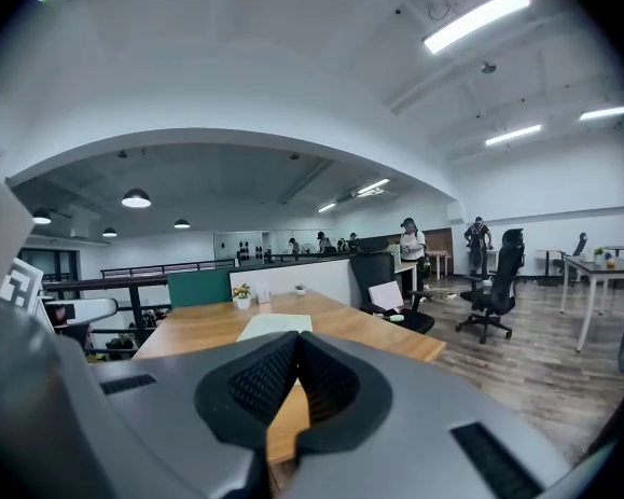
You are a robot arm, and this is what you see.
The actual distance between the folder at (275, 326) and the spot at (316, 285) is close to 0.82m.
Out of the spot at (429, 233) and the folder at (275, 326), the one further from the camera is the spot at (429, 233).
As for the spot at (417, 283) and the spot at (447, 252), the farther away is the spot at (447, 252).
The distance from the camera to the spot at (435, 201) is 4.19m.
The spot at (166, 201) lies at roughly 4.49m from the camera.
